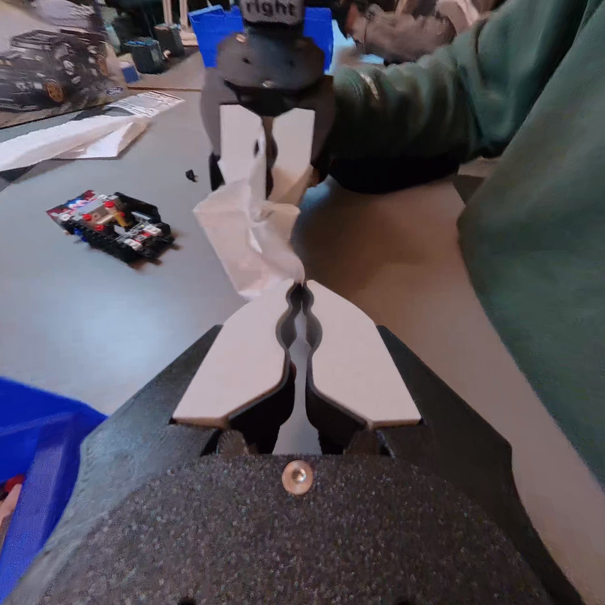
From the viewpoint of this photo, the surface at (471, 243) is 24.0 cm away.
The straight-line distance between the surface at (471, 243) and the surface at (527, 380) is 12.7 cm.
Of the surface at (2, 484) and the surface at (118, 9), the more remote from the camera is the surface at (118, 9).
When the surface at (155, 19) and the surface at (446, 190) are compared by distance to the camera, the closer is the surface at (446, 190).
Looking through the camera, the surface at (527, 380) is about 17.6 cm away.
